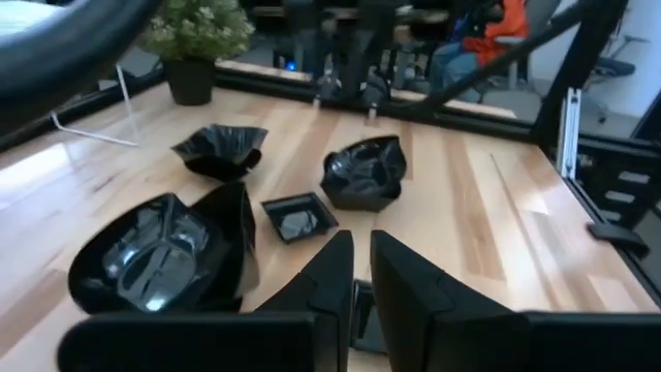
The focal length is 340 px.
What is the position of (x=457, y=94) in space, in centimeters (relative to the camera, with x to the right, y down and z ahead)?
(22.2, -17.0, 59.4)

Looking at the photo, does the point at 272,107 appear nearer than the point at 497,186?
No

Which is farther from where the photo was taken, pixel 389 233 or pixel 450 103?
pixel 450 103

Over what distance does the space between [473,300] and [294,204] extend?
312 mm

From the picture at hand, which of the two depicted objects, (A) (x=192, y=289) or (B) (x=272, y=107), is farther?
(B) (x=272, y=107)

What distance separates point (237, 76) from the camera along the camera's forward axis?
68.4cm

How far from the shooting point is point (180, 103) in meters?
0.57

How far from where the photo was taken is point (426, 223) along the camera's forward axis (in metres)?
0.38

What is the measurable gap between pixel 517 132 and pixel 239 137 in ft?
1.63

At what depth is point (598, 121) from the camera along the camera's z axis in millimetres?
3271

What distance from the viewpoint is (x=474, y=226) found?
0.39 m

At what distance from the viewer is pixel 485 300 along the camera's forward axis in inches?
2.48

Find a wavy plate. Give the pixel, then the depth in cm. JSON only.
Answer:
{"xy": [223, 150], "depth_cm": 39.9}

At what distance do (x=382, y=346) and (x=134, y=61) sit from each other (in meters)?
0.65

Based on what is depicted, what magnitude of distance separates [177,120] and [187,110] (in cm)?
4.3

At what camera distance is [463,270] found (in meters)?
0.32

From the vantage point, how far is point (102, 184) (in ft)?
1.21

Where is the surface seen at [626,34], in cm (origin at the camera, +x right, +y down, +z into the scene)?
(285.3, -150.6, 321.8)
